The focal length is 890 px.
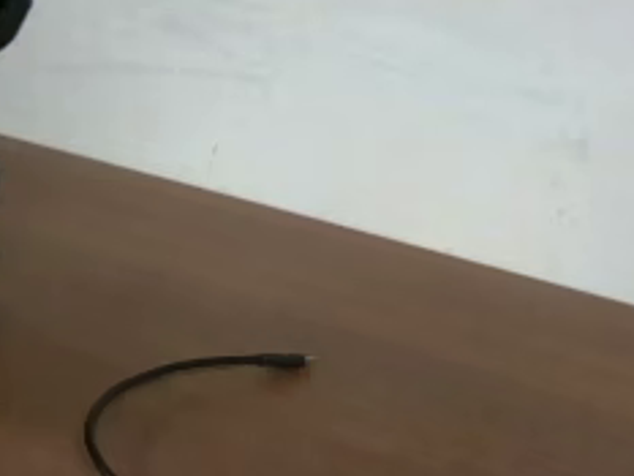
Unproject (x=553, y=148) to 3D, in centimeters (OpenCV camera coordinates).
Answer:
(15.8, -5.9, 59.6)

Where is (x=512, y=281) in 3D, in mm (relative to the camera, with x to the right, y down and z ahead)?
(138, 31, 620)

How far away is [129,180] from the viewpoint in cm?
71.0

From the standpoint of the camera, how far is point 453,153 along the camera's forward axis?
625 mm

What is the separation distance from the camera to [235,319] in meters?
0.521

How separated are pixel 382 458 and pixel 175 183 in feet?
1.201

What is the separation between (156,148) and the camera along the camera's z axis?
2.358ft

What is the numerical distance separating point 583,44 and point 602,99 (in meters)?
0.036

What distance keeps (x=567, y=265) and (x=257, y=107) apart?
10.01 inches

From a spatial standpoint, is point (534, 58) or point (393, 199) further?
point (393, 199)

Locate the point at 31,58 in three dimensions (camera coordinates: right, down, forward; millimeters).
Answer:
(-232, -145, 736)

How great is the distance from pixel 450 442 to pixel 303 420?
2.90 inches

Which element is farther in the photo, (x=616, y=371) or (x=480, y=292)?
(x=480, y=292)

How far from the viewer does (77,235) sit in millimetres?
601

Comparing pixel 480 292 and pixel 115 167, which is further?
pixel 115 167

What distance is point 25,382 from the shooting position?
1.429 feet

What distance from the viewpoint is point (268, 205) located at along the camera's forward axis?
695mm

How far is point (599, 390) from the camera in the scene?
1.621 ft

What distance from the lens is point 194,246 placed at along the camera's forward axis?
2.000 feet

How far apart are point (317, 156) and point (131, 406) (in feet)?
0.961

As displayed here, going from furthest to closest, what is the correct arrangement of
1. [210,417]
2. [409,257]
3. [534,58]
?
1. [409,257]
2. [534,58]
3. [210,417]

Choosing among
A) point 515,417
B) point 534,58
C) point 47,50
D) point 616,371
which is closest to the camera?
point 515,417

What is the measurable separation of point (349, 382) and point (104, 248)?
0.208 metres
